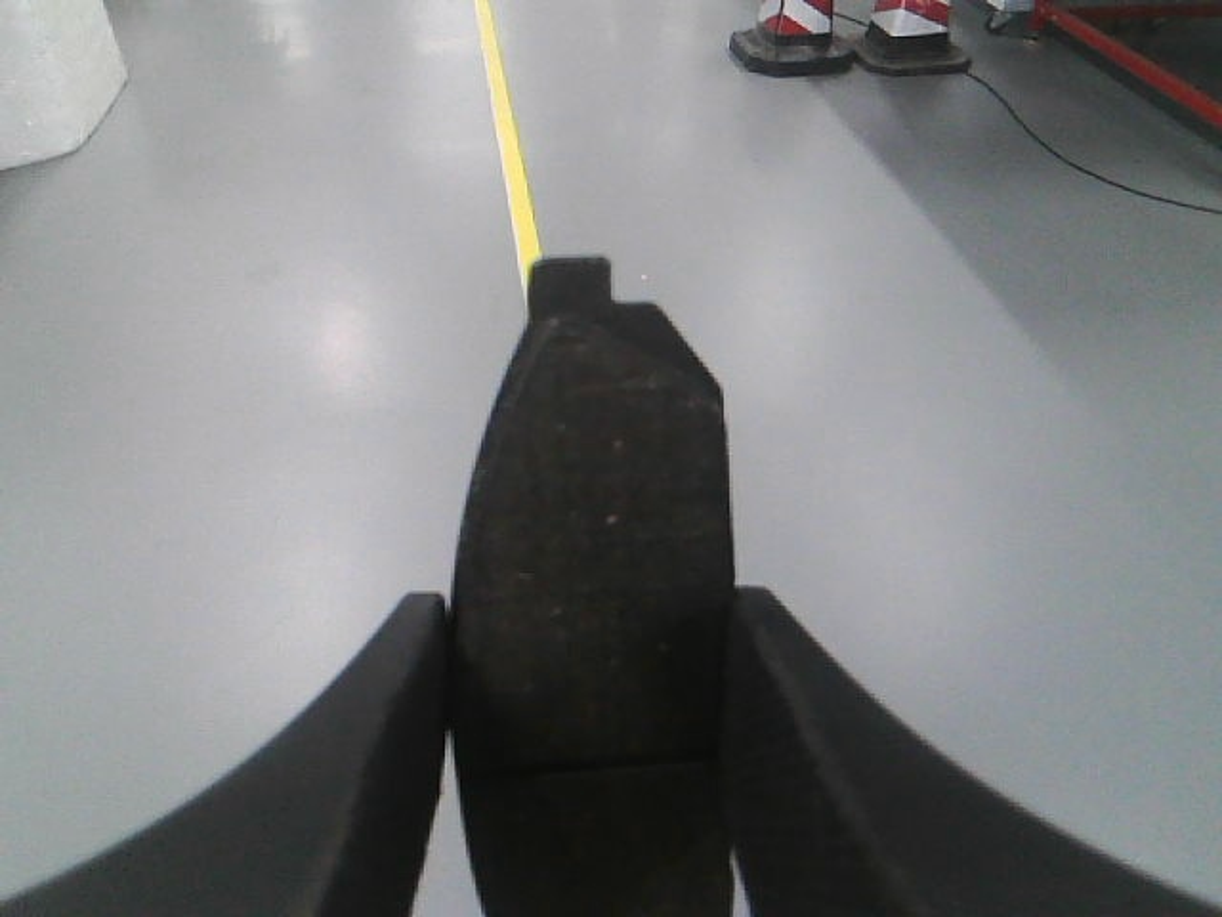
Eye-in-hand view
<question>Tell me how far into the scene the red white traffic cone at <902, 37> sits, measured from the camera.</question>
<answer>303.2 cm</answer>
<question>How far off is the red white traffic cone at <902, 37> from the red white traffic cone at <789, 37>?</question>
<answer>35.7 cm</answer>
